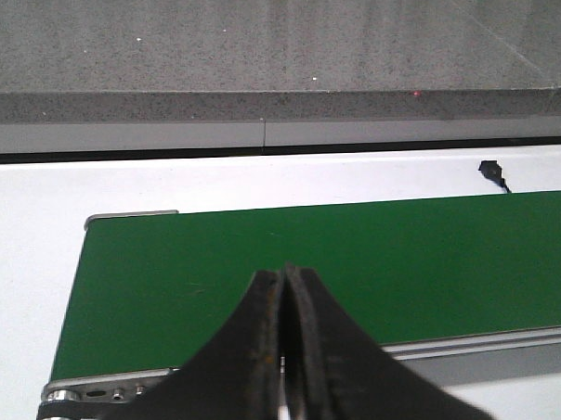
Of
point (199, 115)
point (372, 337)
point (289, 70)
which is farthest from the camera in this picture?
point (289, 70)

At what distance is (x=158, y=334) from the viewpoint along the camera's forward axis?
322 mm

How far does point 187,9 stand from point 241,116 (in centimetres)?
28.7

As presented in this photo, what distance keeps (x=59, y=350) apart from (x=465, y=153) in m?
0.544

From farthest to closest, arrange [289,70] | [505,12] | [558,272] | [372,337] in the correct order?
[505,12], [289,70], [558,272], [372,337]

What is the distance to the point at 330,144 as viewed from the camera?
61.6 centimetres

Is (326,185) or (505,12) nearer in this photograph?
(326,185)

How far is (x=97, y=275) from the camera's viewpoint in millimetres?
358

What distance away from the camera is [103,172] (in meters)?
0.559

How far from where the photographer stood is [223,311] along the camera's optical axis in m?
0.340

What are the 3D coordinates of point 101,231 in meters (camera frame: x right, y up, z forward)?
(-0.152, -0.018, 0.391)

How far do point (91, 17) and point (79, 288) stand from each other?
499mm

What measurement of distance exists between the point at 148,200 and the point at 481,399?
38.4cm

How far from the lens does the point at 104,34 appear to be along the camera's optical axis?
632mm

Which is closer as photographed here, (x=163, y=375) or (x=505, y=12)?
(x=163, y=375)

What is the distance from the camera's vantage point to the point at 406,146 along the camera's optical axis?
24.89 inches

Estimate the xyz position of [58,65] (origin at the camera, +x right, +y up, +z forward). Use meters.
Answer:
(-0.271, 0.177, 0.554)

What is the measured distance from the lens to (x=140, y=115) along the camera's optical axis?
1.770 feet

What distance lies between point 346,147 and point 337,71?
0.102 metres

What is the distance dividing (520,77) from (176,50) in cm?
45.9

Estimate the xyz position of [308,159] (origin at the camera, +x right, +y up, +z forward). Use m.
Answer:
(0.038, 0.067, 0.604)

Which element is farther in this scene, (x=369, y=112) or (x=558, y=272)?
(x=369, y=112)

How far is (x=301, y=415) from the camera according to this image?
0.277 feet
